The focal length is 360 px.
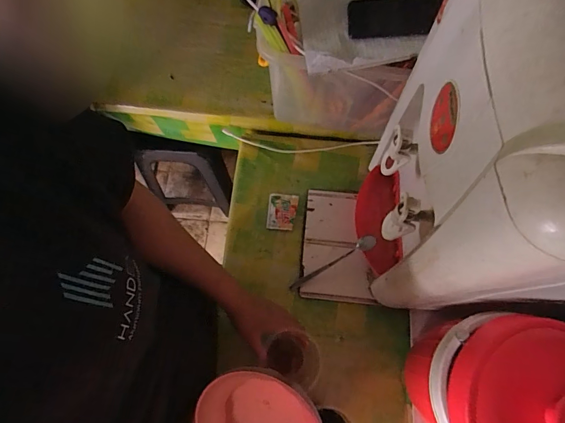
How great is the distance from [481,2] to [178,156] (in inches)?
36.49

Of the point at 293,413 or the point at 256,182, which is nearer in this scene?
the point at 293,413

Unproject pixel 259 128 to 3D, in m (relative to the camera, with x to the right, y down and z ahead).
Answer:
(-0.048, -0.178, 0.765)

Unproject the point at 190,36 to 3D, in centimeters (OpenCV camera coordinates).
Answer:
(-21.5, -40.8, 83.5)

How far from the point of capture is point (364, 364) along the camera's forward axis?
630 mm

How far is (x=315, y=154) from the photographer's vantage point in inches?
29.50

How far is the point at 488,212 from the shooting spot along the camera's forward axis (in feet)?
0.85

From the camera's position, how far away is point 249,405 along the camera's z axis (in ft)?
1.30

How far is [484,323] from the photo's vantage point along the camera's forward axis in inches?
16.50

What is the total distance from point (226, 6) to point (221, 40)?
0.276 ft

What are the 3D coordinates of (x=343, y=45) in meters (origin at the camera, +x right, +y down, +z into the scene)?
(0.092, -0.250, 0.540)

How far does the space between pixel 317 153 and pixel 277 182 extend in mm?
106

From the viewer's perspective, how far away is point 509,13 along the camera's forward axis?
0.27 meters

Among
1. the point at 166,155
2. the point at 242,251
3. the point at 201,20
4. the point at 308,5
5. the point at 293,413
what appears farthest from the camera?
the point at 166,155

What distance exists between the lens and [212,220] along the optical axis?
1.48 meters

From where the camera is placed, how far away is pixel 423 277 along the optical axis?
1.337ft

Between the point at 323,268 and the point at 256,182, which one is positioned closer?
the point at 323,268

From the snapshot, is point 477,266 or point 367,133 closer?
point 477,266

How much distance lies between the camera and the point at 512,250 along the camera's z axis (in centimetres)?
24.9

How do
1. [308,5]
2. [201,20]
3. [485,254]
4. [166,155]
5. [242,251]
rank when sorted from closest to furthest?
[485,254], [308,5], [242,251], [201,20], [166,155]

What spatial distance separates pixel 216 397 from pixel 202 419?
0.03 m

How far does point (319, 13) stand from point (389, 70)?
15.0 cm

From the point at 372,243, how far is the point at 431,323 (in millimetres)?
173
